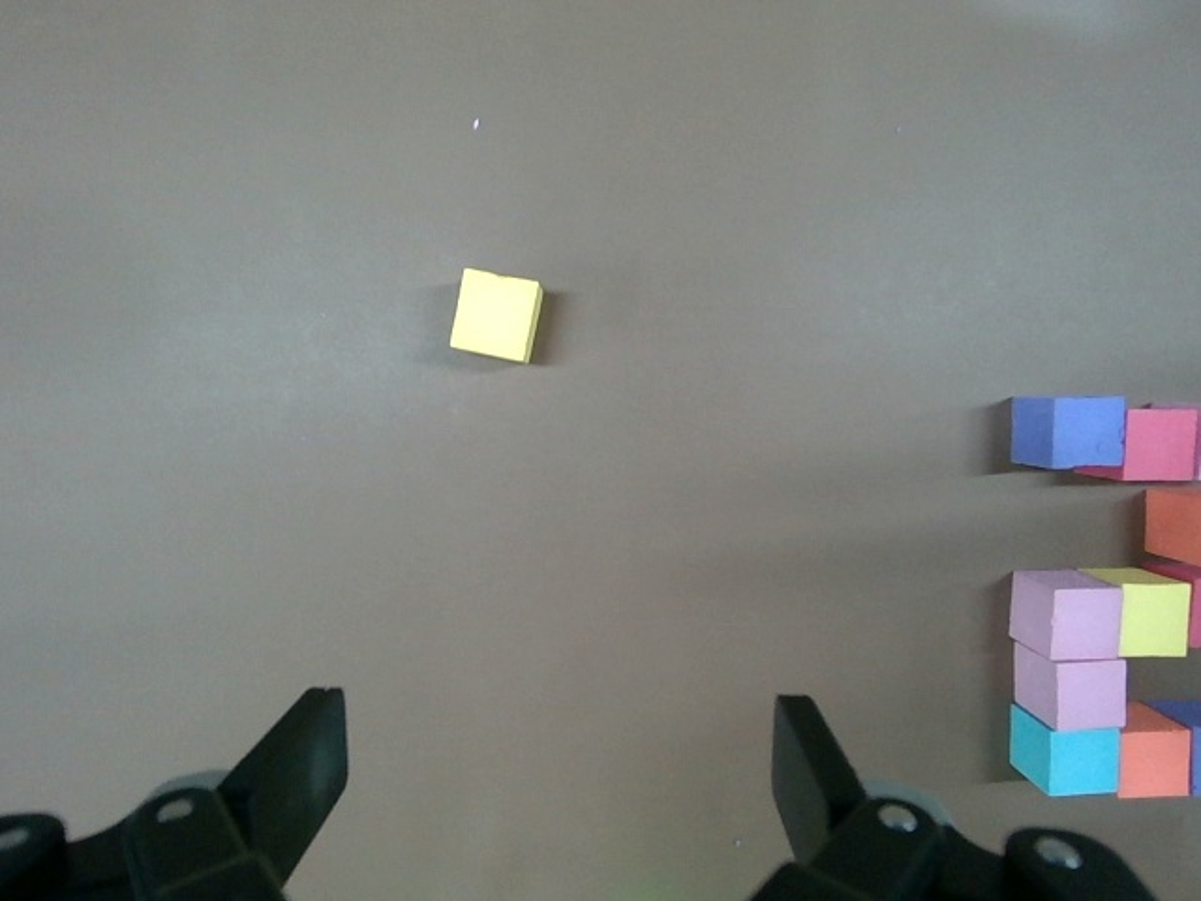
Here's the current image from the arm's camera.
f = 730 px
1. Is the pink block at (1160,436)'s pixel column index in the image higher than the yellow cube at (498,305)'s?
yes
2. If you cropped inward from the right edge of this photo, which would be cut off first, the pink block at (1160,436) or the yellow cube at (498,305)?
the pink block
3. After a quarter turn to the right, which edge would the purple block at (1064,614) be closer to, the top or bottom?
bottom
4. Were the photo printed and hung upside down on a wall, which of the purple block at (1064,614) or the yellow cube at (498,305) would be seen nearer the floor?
the yellow cube
